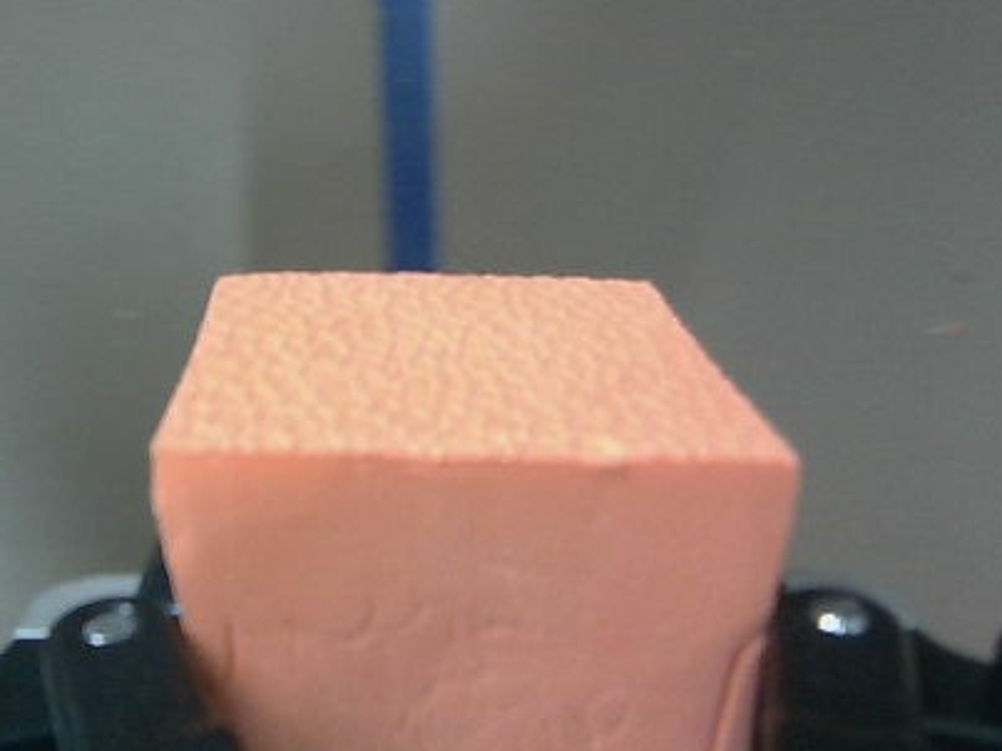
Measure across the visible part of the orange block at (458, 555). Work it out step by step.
Real size ≈ 5.7 cm
Edge pixels: (167, 555), (781, 555)
Size in the image = 781 - 167 = 614 px
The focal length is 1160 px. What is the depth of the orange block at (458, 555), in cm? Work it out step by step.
Distance = focal length · real size / size in the image = 1160 · 5.7 / 614 = 10.8 cm
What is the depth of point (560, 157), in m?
0.212
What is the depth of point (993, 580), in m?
0.232
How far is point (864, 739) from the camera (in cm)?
9.4
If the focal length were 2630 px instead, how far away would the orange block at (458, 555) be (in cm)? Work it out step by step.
Distance = focal length · real size / size in the image = 2630 · 5.7 / 614 = 24.4 cm
